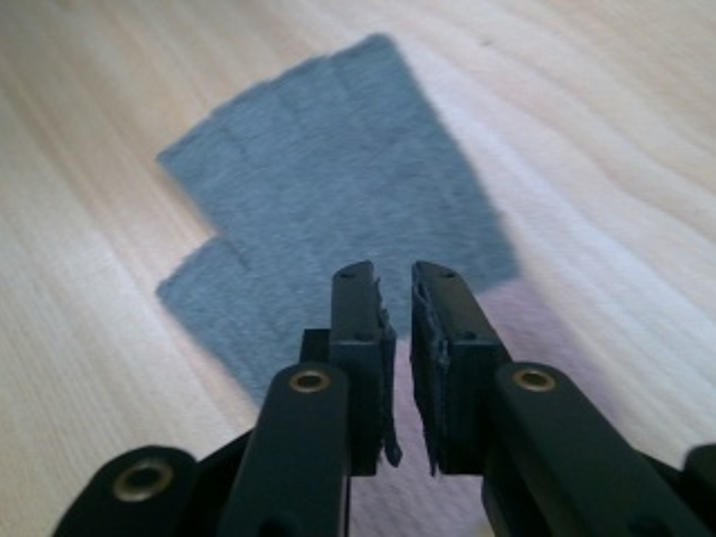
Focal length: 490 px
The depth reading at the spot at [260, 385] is 15.0 centimeters.
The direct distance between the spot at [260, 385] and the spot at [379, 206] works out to 6.8 centimeters.
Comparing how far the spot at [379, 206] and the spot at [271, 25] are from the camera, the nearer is the spot at [379, 206].
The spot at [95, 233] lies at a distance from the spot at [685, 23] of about 22.0 centimeters.
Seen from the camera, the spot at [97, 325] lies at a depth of 16.5 centimeters.
